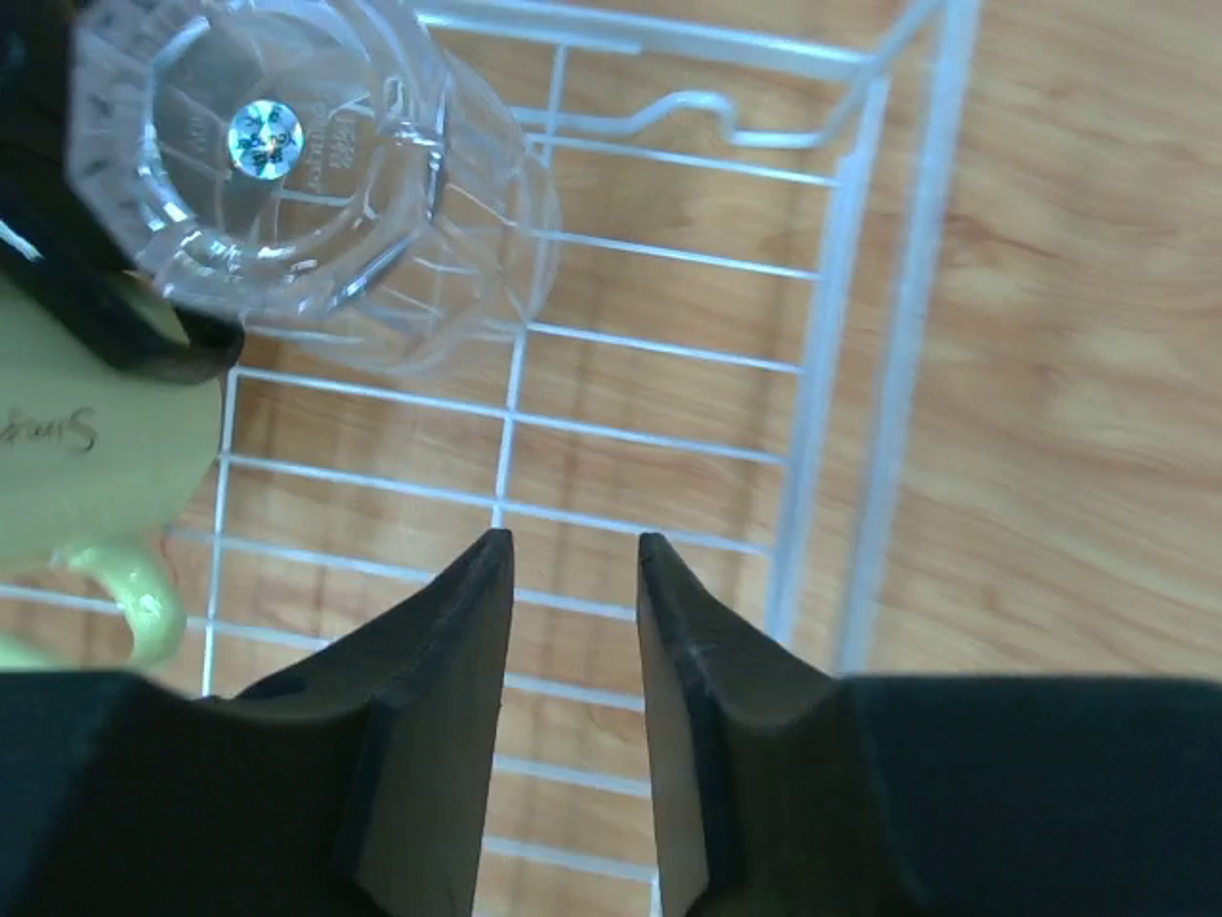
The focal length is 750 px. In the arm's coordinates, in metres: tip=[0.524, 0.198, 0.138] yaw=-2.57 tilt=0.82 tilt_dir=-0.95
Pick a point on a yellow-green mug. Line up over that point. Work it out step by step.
Yellow-green mug: pixel (107, 449)
Going straight down, the gripper lands at: (602, 494)
Offset right in the image ≈ -0.112 m
Offset up in the image ≈ 0.020 m
Image right, in the arm's axes = (cos(yaw), sin(yaw)) = (cos(-2.57), sin(-2.57)) = (-0.841, -0.541)
Image up, in the arm's axes = (-sin(yaw), cos(yaw)) = (0.541, -0.841)
Move = offset right × image right + offset up × image up = -0.112 × (-0.841, -0.541) + 0.020 × (0.541, -0.841) = (0.105, 0.044) m
New position = tip + move = (0.524, 0.198) + (0.105, 0.044) = (0.629, 0.242) m
Distance to move = √(0.105² + 0.044²) = 0.114 m
Lined up before the move (within 0.02 m)? 0.114 ≥ 0.02, so no
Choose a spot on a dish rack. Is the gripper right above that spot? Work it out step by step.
Dish rack: pixel (825, 157)
Going straight down, the gripper lands at: (602, 494)
Offset right in the image ≈ 0.075 m
Offset up in the image ≈ 0.112 m
Image right, in the arm's axes = (cos(yaw), sin(yaw)) = (cos(-2.57), sin(-2.57)) = (-0.841, -0.541)
Image up, in the arm's axes = (-sin(yaw), cos(yaw)) = (0.541, -0.841)
Move = offset right × image right + offset up × image up = 0.075 × (-0.841, -0.541) + 0.112 × (0.541, -0.841) = (-0.002, -0.135) m
New position = tip + move = (0.524, 0.198) + (-0.002, -0.135) = (0.522, 0.063) m
Distance to move = √((-0.002)² + (-0.135)²) = 0.135 m
Lined up (within 0.02 m)? 0.135 ≥ 0.02, so no
